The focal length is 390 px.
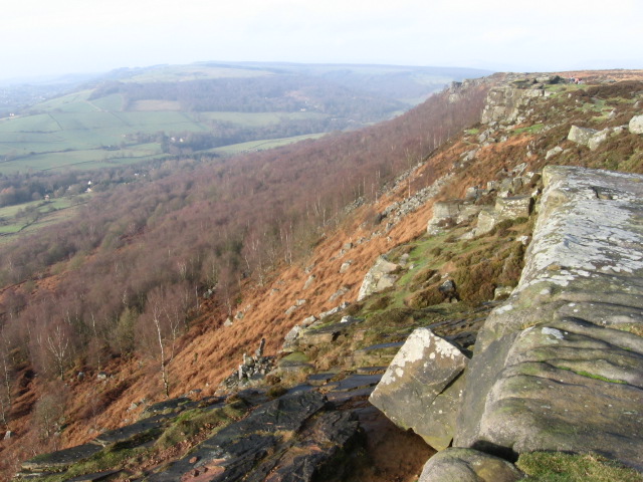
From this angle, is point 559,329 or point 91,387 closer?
point 559,329

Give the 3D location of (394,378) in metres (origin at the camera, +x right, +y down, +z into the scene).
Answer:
(1.79, 3.37, 9.66)

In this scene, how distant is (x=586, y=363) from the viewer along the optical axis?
693 cm

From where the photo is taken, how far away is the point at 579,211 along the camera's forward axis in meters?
13.8

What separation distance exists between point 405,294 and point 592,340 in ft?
52.9

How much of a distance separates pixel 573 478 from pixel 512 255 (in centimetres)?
1593

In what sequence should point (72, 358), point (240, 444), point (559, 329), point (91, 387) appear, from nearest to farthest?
1. point (559, 329)
2. point (240, 444)
3. point (91, 387)
4. point (72, 358)

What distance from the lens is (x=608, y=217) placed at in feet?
43.5

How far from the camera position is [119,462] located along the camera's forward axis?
1058cm

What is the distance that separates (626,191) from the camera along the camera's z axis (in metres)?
15.9

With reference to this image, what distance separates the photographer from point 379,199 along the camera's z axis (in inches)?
2970

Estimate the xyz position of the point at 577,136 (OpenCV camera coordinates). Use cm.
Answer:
(2350, -965, 3616)

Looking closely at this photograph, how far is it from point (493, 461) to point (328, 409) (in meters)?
5.96

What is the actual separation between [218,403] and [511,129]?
58.7m

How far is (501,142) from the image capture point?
54625mm

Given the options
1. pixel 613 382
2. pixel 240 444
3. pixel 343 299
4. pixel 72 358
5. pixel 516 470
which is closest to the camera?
pixel 516 470

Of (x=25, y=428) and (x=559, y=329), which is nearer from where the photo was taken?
(x=559, y=329)

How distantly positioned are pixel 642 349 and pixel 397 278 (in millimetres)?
20229

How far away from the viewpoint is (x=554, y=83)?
74.3m

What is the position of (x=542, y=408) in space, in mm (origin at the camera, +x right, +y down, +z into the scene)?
(3464, 2628, 6180)

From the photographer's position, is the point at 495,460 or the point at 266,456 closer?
the point at 495,460

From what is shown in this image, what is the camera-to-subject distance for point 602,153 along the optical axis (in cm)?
3064

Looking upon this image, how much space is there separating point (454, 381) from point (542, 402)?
2713mm
